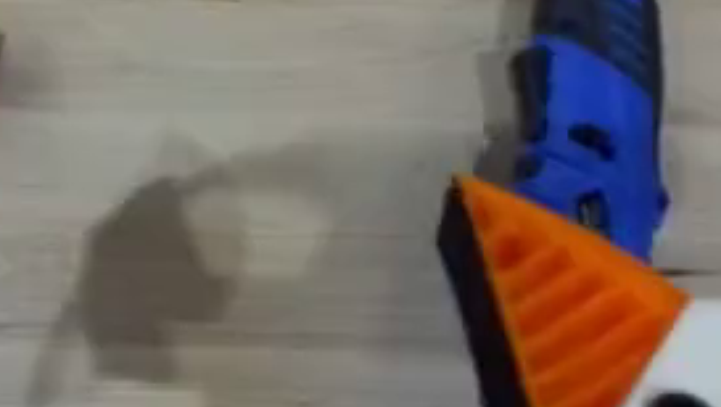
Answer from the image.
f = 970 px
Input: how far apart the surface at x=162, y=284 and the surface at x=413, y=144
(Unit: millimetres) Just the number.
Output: 113
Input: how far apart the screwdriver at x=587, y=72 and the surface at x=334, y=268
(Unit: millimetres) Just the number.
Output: 118
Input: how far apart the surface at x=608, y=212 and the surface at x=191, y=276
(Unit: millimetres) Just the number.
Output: 154
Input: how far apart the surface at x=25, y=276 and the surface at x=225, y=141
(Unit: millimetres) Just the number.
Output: 95
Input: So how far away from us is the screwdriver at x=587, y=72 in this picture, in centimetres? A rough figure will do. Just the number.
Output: 36
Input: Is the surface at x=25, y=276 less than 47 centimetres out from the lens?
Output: yes
